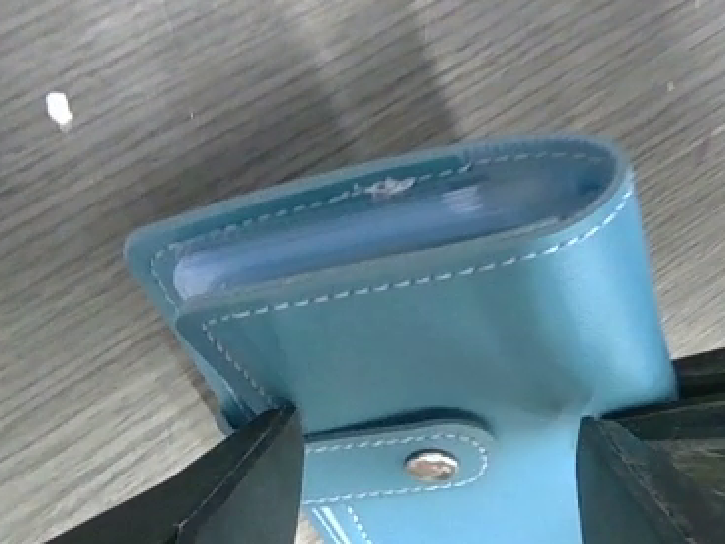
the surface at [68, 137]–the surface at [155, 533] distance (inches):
3.0
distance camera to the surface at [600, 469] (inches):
4.7
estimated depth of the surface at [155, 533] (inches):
3.7
